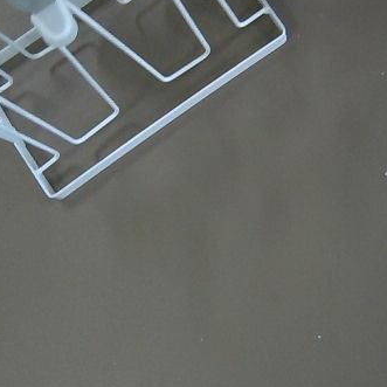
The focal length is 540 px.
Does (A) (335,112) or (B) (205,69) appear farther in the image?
(B) (205,69)

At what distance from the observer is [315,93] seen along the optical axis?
412 millimetres

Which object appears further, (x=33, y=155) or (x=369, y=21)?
(x=33, y=155)

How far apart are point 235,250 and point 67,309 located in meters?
0.142

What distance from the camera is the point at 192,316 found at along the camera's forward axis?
414 mm

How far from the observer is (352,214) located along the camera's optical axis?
0.395 meters

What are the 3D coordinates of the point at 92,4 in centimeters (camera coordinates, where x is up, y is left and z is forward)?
(15.7, 8.3, 46.4)

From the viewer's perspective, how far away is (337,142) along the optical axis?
404 mm

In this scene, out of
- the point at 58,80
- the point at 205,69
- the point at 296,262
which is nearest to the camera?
the point at 296,262

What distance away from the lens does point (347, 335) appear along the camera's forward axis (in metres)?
0.385

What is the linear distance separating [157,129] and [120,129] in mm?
31

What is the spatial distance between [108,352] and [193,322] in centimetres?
7.1

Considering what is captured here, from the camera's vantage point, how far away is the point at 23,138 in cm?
43.1

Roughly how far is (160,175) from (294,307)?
0.478 feet

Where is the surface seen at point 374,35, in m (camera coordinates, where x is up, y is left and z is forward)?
(0.121, -0.138, 0.406)

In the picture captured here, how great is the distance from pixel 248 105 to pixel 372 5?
12.2 centimetres

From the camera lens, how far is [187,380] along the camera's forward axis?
0.409 m

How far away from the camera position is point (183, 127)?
17.07 inches

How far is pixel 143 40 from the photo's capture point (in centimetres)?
45.0

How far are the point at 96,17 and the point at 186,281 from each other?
228mm

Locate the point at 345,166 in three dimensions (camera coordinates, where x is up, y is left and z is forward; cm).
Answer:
(2.0, -11.4, 40.0)

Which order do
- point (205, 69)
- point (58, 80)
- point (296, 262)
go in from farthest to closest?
point (58, 80) > point (205, 69) > point (296, 262)
